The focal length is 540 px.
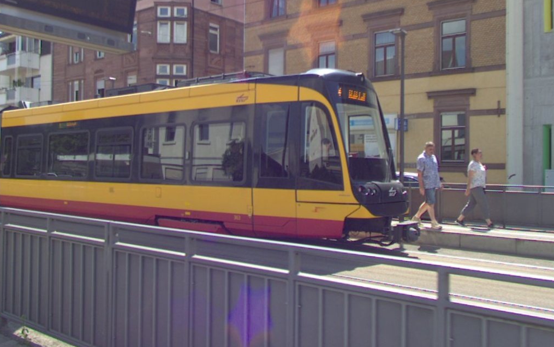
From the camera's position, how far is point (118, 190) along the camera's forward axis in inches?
505

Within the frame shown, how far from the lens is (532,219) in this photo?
1250 cm

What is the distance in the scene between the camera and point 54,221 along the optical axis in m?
15.3

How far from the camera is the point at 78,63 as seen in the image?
39161mm

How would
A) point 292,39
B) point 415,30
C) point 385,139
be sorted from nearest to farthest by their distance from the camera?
1. point 385,139
2. point 415,30
3. point 292,39

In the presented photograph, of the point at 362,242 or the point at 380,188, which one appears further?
the point at 362,242

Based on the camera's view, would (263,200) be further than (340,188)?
Yes

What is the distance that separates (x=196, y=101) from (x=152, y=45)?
2445 cm

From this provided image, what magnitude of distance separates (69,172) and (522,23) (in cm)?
1782

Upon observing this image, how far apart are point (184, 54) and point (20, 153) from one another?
18776mm

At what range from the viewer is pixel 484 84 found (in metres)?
22.5

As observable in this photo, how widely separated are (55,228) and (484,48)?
1773cm

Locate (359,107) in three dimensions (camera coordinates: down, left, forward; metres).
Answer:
(-1.26, -1.59, 10.86)

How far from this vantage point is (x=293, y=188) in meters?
10.1

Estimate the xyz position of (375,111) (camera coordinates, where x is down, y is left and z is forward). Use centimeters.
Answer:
(-126, -201, 1153)

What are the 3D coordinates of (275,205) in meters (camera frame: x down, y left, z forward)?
(0.58, 0.04, 10.22)

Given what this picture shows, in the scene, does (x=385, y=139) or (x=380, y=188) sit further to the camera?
(x=385, y=139)

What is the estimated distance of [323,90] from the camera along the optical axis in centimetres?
976

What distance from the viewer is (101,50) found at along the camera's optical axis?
5925mm

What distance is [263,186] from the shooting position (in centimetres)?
1024

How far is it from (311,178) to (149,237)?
4.33 m

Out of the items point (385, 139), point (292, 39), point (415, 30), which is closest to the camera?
point (385, 139)

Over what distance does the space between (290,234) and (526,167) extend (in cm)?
1496
